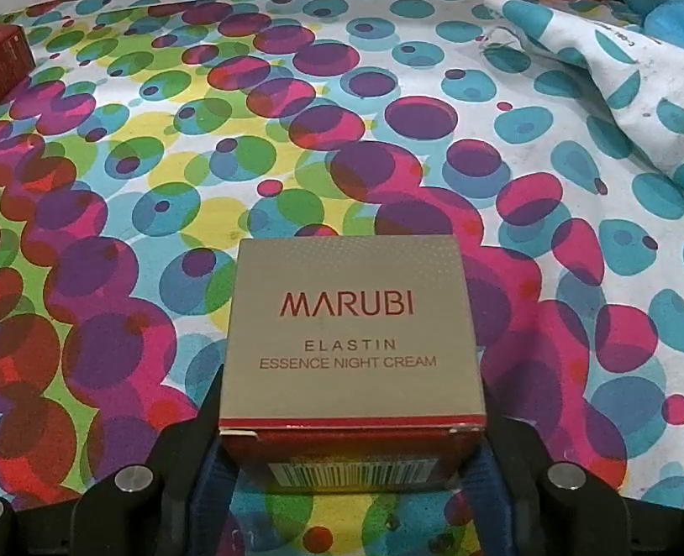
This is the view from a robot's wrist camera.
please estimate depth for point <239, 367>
0.092 meters
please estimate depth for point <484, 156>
0.174 meters
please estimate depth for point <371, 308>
0.098 meters
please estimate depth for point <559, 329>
0.132 meters
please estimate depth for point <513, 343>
0.130 meters
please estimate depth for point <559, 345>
0.129 meters
